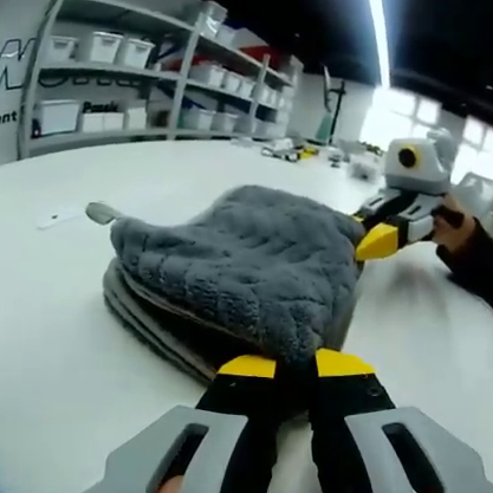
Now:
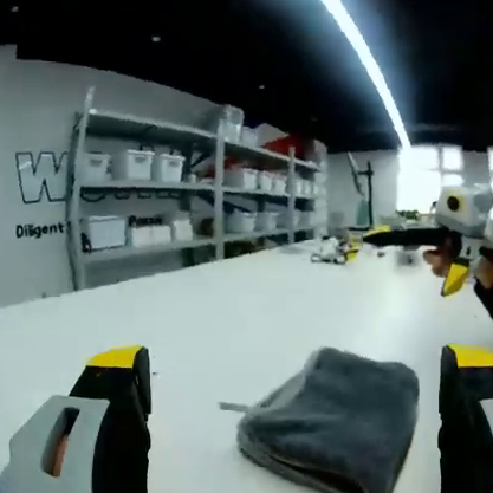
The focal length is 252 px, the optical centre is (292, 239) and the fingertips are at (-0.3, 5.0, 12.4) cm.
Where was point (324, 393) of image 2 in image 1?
[233, 223]
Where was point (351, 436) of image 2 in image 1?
[256, 272]
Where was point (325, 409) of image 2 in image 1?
[228, 240]
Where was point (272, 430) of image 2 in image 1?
[140, 245]
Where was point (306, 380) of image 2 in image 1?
[213, 211]
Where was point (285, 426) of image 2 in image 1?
[161, 242]
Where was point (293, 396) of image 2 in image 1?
[189, 224]
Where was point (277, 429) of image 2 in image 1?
[148, 245]
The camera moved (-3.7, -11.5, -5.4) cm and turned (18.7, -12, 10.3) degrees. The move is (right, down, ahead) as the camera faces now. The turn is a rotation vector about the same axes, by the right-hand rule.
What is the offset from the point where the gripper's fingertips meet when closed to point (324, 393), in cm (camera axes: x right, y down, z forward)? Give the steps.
Same point in image 1: (233, 223)
Lens distortion: too large to triangulate
Depth ≈ 24.1 cm
Right of the camera ≈ 3.6 cm
Down from the camera ≈ 17.0 cm
From the fingertips = (right, down, depth) − fingertips = (3.6, 17.0, 24.1) − (-0.3, 5.0, 12.4) = (3.9, 12.0, 11.7) cm
If I closed now, would that point be between the fingertips? no
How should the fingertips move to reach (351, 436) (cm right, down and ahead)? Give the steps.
Same point in image 1: (256, 272)
Lens distortion: too large to triangulate
Depth ≈ 16.9 cm
Right of the camera ≈ 5.3 cm
Down from the camera ≈ 17.5 cm
From the fingertips = (right, down, depth) − fingertips = (5.3, 17.5, 16.9) − (-0.3, 5.0, 12.4) = (5.6, 12.5, 4.5) cm
If I closed now, would that point be between the fingertips? no
